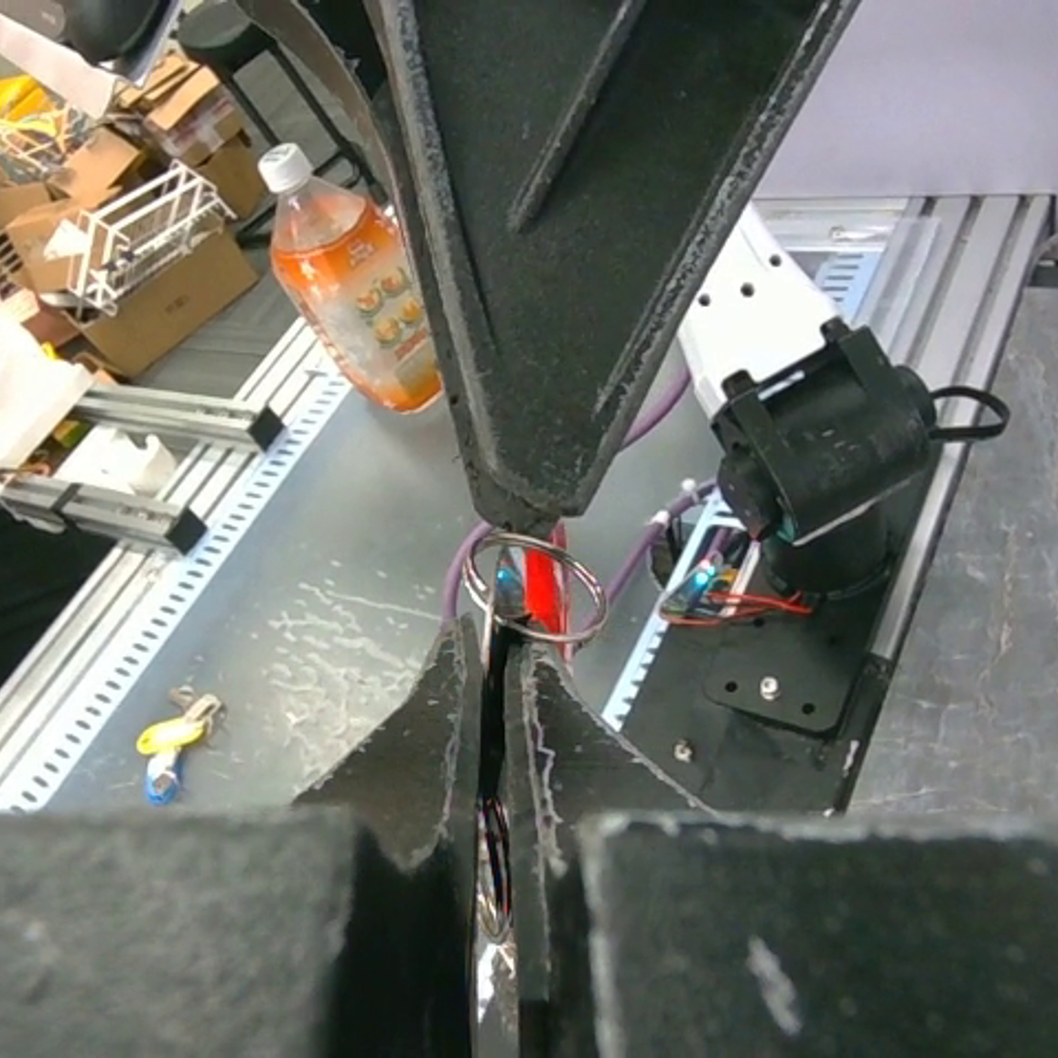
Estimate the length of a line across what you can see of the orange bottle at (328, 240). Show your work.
Real size ~ 19.9 cm
Endpoints: (267, 152), (435, 395)
Size in pixels = sqrt((435 - 267)**2 + (395 - 152)**2) = 295 px
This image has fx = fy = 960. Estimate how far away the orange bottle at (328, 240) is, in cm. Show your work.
Depth = focal length * real size / size in pixels = 960 * 19.9 / 295 = 64.8 cm
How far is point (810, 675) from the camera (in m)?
0.47
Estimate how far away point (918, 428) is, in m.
0.39
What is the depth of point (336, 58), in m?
0.16
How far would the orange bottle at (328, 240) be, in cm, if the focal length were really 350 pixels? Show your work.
Depth = focal length * real size / size in pixels = 350 * 19.9 / 295 = 23.6 cm
